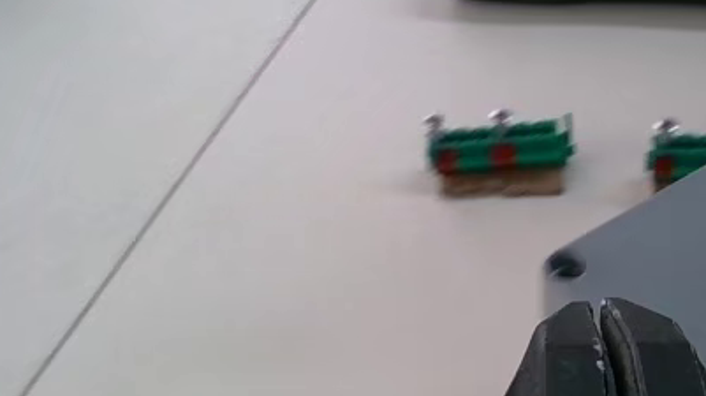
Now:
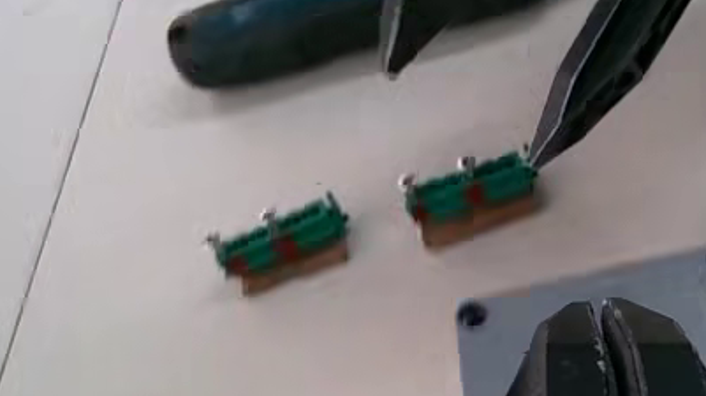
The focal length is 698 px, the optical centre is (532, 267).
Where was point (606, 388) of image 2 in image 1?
on the gripper
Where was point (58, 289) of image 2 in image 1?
[254, 133]
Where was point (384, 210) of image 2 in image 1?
[617, 156]
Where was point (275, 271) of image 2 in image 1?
[481, 179]
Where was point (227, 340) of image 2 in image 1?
[410, 233]
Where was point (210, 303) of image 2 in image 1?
[404, 192]
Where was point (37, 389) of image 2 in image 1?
[205, 219]
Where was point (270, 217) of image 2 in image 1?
[499, 120]
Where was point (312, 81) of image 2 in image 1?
[561, 17]
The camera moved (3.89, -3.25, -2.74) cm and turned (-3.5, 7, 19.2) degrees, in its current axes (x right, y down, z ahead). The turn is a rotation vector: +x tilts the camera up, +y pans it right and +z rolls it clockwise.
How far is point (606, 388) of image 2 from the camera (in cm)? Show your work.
Same point in image 1: it moves with the camera, so can't triangulate
Depth by eye ≈ 7.2 cm
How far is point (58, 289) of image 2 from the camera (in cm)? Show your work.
Same point in image 1: (254, 133)
Lens distortion: too large to triangulate
Depth by eye ≈ 27.5 cm
